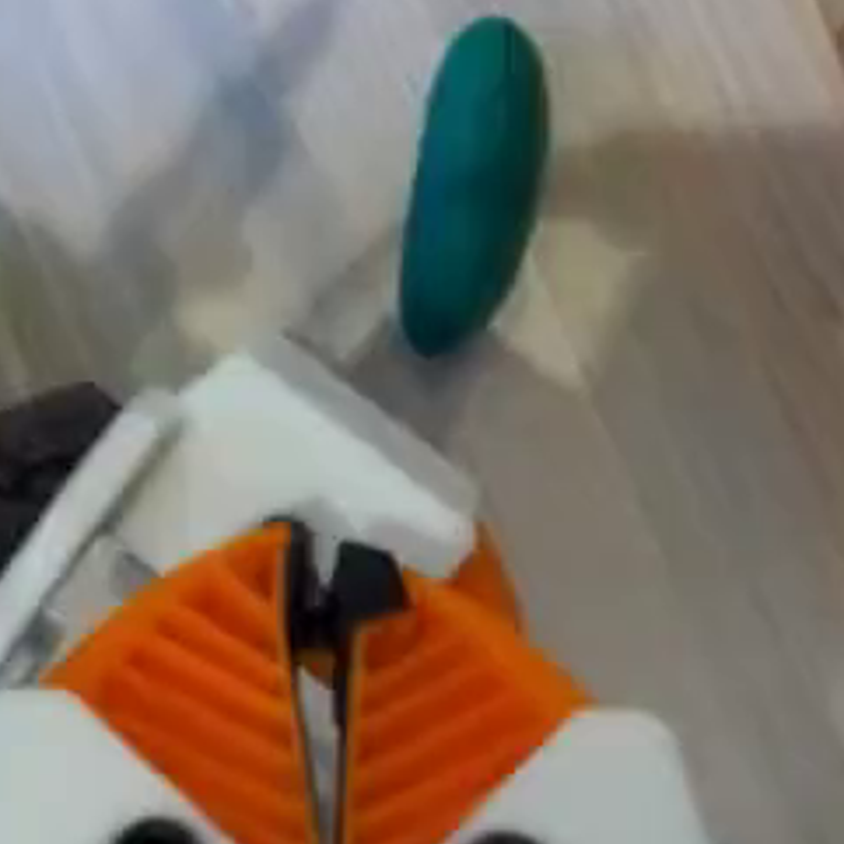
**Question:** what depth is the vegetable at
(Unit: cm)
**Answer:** 33.5 centimeters

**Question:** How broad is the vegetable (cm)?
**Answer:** 3.5 centimeters

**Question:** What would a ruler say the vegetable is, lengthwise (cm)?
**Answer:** 8.9 centimeters

